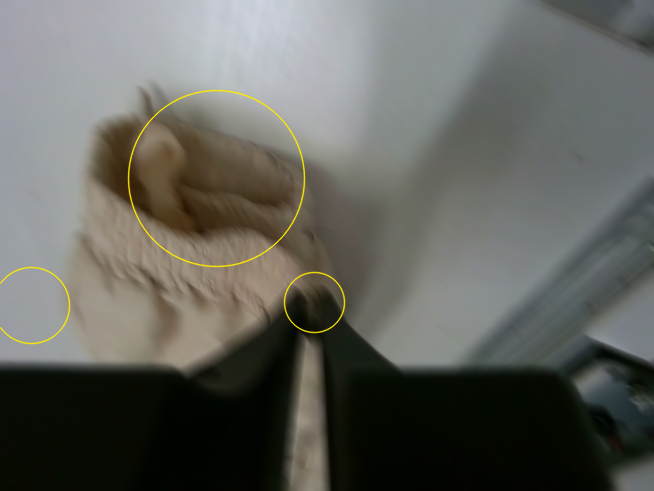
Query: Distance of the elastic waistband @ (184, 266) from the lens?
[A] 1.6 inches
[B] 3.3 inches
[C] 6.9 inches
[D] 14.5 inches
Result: C
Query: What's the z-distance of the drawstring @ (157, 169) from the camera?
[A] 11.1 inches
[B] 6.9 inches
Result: B
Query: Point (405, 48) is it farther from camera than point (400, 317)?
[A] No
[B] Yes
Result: A
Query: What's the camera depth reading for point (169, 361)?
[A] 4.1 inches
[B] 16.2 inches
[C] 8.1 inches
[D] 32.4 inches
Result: C
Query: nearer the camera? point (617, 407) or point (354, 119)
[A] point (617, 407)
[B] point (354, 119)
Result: B
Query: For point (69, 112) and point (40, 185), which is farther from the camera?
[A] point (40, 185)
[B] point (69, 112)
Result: A
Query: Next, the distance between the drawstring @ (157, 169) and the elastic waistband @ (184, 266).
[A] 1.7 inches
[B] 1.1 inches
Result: A
